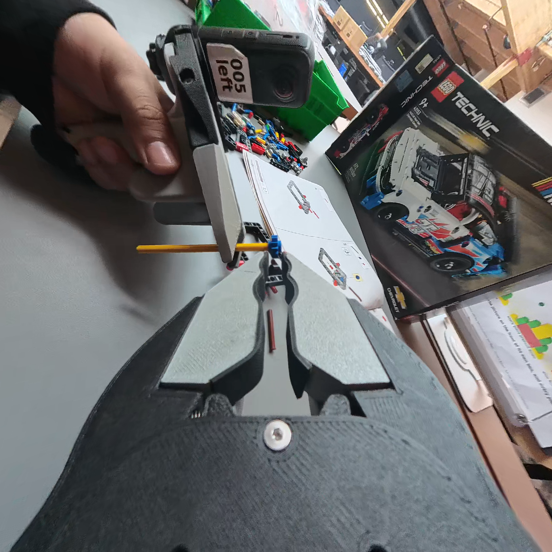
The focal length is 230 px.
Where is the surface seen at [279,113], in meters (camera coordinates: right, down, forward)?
(0.007, -0.335, 0.479)

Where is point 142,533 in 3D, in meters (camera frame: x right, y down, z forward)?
(-0.022, 0.042, 0.038)

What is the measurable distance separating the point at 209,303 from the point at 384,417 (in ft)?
0.224

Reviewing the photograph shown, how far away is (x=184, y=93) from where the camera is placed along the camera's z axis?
0.423 ft

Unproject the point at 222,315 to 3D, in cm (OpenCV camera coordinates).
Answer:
(-2.0, 1.5, 8.6)

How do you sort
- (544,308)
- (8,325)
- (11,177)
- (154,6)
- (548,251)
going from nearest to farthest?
(8,325) → (11,177) → (548,251) → (544,308) → (154,6)

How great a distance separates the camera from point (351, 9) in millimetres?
4320

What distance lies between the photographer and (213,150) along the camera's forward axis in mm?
126

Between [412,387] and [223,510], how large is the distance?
2.09 inches

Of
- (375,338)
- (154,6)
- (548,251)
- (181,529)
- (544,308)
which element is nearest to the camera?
(181,529)

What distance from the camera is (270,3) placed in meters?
0.404

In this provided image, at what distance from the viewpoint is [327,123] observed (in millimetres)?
508

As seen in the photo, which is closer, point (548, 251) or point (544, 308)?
point (548, 251)

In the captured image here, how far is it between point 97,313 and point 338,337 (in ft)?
0.496

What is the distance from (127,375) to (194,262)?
0.497 feet

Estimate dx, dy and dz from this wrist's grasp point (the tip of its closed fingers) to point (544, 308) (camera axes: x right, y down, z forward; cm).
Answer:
(42.3, 6.4, 21.2)

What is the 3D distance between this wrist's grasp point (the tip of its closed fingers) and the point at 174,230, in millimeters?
112

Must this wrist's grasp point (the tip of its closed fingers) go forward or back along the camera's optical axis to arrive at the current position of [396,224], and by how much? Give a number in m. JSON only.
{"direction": "forward", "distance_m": 0.282}

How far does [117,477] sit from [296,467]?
0.111ft

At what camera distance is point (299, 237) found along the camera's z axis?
0.328m

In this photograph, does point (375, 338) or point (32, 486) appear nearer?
point (375, 338)

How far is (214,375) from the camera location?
6.5 centimetres

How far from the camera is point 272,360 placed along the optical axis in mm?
210

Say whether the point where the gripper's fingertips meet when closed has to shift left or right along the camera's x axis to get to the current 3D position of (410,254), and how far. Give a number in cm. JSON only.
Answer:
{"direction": "right", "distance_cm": 23.3}

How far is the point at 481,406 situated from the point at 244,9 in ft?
2.570

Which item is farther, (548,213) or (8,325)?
(548,213)

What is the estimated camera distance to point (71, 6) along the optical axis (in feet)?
0.419
